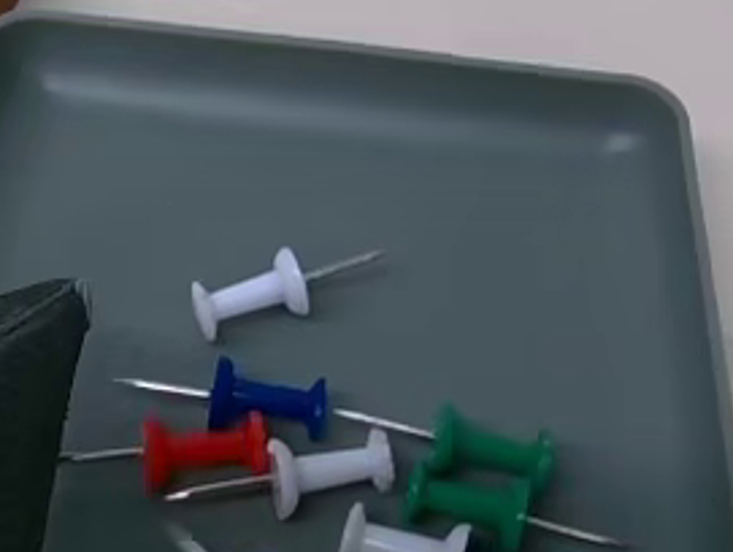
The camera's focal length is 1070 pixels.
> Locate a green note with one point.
I can't answer that: there isn't a green note in the photo.
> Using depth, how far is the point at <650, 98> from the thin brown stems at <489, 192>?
The camera can't see the thin brown stems from here.
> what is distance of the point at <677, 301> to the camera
14.3 cm
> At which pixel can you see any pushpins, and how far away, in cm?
<336, 480>, 12.8 cm
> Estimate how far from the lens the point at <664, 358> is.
13.9 cm
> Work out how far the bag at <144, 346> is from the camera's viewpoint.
This photo doesn't show any bag.
